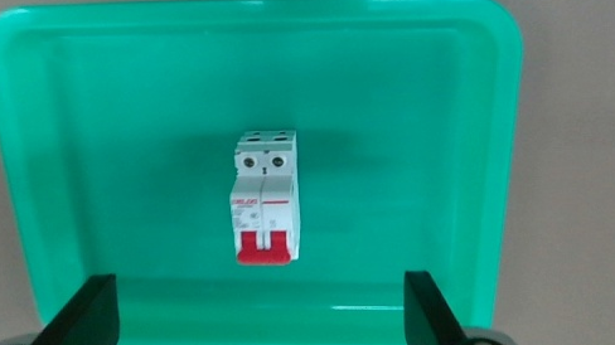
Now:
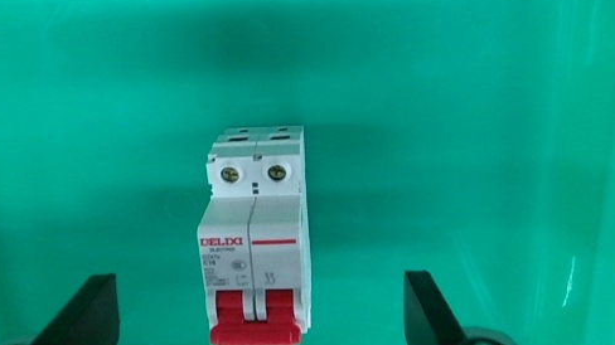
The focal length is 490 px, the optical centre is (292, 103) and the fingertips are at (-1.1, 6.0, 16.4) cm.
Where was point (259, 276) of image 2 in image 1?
[266, 222]
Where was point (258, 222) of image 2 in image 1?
[266, 190]
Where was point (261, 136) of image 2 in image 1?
[268, 138]
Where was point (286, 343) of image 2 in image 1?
[282, 262]
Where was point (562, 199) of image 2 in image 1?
[465, 180]
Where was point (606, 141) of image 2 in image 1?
[486, 143]
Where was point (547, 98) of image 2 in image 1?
[455, 114]
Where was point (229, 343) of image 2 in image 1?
[248, 261]
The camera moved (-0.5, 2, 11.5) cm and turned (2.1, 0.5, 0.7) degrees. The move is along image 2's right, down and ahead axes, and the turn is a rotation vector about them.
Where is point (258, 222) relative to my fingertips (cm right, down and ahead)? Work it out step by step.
In image 1: (266, 190)
Lens distortion: small, but the shift is too small to rely on once the turn is undone
Estimated depth ≈ 17.0 cm
Right of the camera = (x - centre x) * depth / focal length = (258 - 292) * 17.0 / 490 = -1.2 cm
Down from the camera = (y - centre y) * depth / focal length = (222 - 103) * 17.0 / 490 = 4.1 cm
Offset = (right, down, depth) - fingertips = (-1.2, 4.1, 17.0) - (-1.1, 6.0, 16.4) = (-0.1, -1.9, 0.6) cm
Would the fingertips close on that exact spot? maybe
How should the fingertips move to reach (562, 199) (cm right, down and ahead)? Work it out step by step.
In image 1: (465, 180)
Lens distortion: small
With the camera's turn undone = (465, 180) rotated by (-2.1, -0.5, -0.7) degrees = (462, 196)
Shift in x = 462 - 562 = -100 px
Pixels from centre = 462 - 292 = 170 px
Depth = (focal length * move right - pixels from centre * move ahead) / shift = (490 * (-0.5) - 170 * 11.5) / (-100) = (-245 - 1955) / (-100) = -2200 / (-100) = 22.0 cm
Right of the camera ≈ 12.3 cm
Down from the camera ≈ 4.3 cm
Offset = (right, down, depth) - fingertips = (12.3, 4.3, 22.0) - (-1.1, 6.0, 16.4) = (13.4, -1.7, 5.6) cm
Would the fingertips close on that exact spot? no
